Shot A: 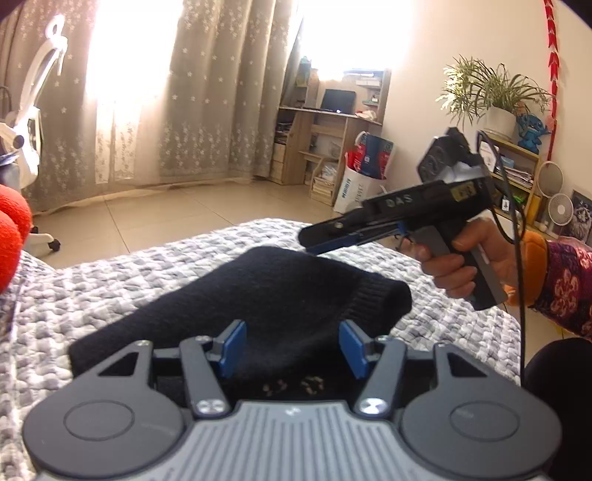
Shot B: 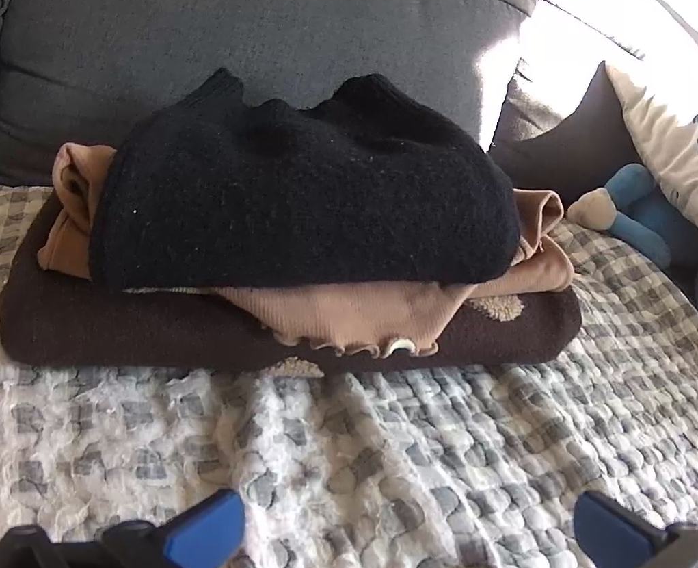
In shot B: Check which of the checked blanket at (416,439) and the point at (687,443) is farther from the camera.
the point at (687,443)
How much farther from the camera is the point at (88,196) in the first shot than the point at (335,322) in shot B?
1.18 metres
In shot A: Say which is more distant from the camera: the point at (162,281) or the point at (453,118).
the point at (453,118)
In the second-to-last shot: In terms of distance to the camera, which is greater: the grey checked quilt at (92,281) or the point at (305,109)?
the point at (305,109)
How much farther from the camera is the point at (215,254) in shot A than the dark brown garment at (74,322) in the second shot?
0.14 metres
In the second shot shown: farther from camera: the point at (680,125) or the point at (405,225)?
the point at (680,125)
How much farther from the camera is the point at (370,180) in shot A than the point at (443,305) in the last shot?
1.42 metres
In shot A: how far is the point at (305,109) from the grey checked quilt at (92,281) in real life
2.27 metres
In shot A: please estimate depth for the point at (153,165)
1.71 metres
